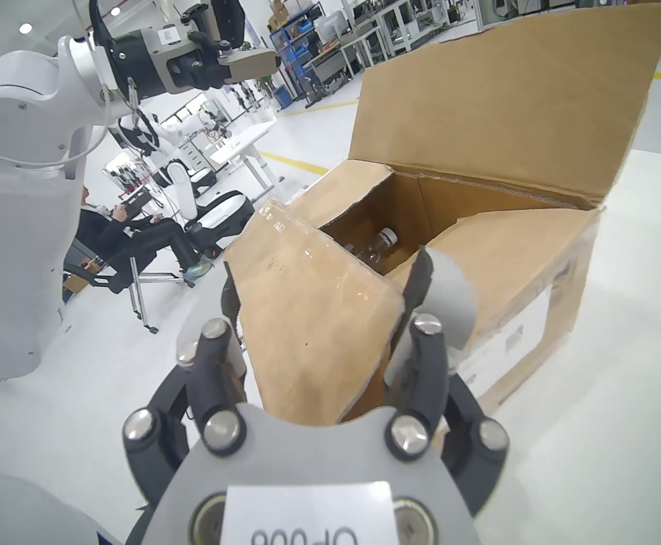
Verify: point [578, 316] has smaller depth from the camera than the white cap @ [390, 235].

yes

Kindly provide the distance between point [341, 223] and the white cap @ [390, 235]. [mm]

~84 millimeters

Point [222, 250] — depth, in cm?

Maybe 228.8 centimeters.

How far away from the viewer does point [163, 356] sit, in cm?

Roughly 178.1 centimeters.

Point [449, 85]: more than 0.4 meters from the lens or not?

no

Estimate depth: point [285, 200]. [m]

Roughly 2.370 meters.

